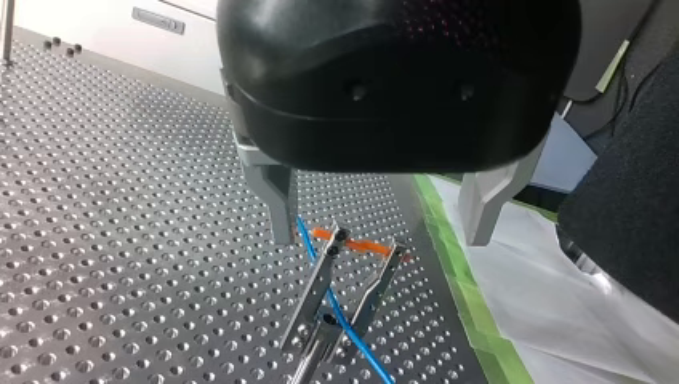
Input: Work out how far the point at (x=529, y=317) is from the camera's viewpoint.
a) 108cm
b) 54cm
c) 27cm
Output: b
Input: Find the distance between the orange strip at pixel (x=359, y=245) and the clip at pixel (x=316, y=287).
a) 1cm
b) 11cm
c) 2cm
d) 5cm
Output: c
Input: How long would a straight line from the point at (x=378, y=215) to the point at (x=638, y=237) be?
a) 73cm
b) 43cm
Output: b
